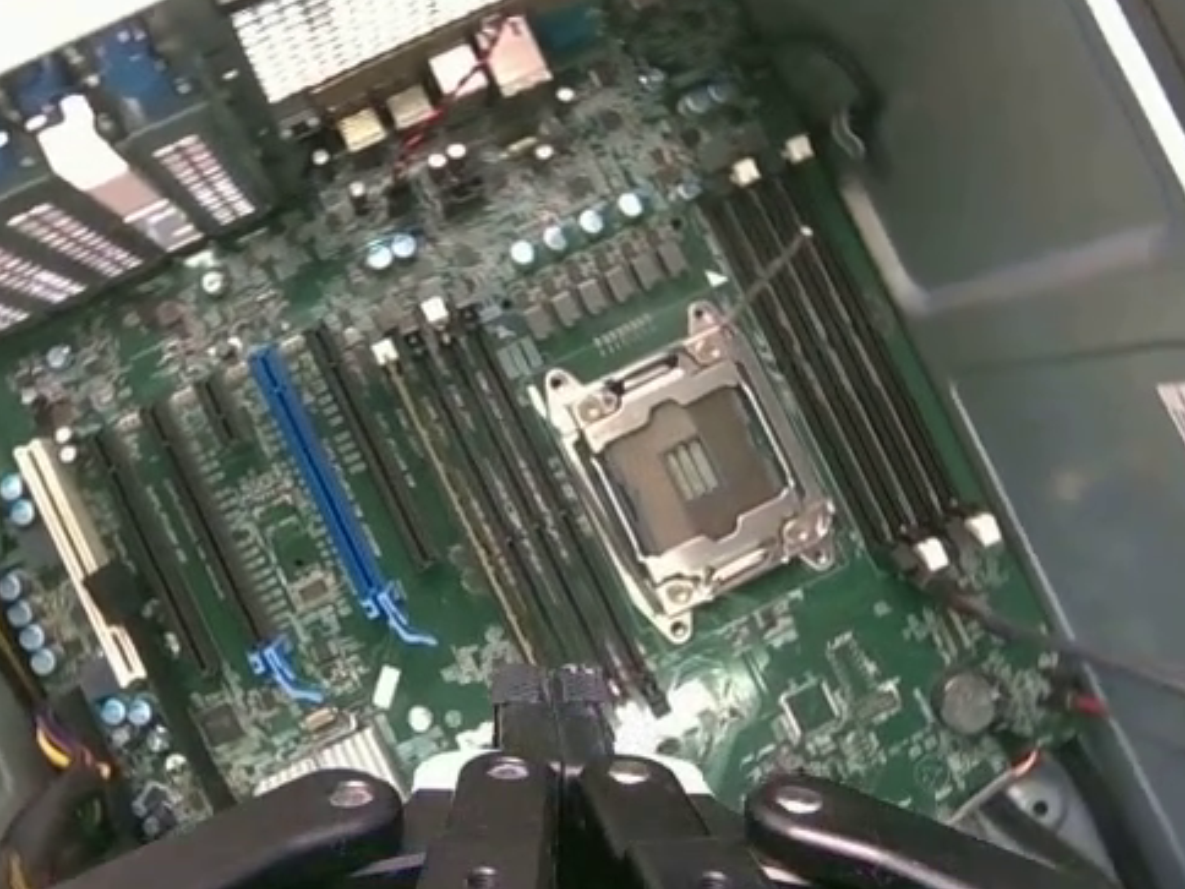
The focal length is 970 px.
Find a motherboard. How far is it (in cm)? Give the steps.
Location: (561, 388)
Endpoints: (93, 713), (900, 329)
Span in the image = √((900 − 93)² + (713 − 329)²) = 894 px
True span ≈ 30.7 cm
Depth = focal length × true span ÷ span in the image = 970 × 30.7 ÷ 894 = 33.3 cm
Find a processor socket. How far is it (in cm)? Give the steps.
Location: (703, 493)
Endpoints: (642, 360), (747, 582)
Span in the image = √((747 − 642)² + (582 − 360)²) = 246 px
True span ≈ 8.3 cm
Depth = focal length × true span ÷ span in the image = 970 × 8.3 ÷ 246 = 32.7 cm
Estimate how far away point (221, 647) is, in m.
0.327
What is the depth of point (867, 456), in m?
0.334
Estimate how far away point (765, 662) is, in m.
0.332
